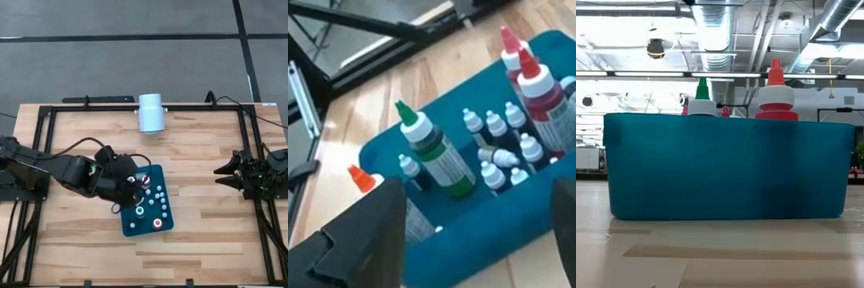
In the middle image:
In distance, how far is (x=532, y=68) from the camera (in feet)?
1.119

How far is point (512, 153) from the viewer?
423 mm

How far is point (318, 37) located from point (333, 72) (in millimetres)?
3911

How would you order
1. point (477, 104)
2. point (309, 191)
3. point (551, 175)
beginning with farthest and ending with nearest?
point (309, 191) → point (477, 104) → point (551, 175)

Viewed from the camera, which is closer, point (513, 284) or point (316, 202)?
point (513, 284)

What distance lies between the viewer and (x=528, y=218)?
329mm

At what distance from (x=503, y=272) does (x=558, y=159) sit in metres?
0.107

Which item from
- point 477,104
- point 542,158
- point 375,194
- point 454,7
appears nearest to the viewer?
point 375,194

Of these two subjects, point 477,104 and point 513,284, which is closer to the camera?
point 513,284

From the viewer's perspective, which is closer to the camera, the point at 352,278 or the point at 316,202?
the point at 352,278

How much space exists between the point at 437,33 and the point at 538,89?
45.4cm

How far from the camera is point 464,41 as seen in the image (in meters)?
0.706

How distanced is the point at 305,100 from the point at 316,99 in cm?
5.2

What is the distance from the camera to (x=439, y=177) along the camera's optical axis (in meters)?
0.409

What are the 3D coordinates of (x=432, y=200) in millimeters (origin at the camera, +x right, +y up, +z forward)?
(0, -58, 450)

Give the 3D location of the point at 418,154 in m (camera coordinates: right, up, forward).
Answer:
(-0.012, -0.009, 0.391)

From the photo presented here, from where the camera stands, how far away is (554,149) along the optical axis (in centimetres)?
37.5

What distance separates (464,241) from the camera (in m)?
0.328

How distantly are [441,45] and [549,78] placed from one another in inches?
16.95

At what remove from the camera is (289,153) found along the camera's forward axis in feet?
9.538

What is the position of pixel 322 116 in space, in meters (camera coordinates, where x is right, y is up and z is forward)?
(-0.202, 0.051, 0.786)

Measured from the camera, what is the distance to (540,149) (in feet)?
1.236

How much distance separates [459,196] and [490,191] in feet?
0.110
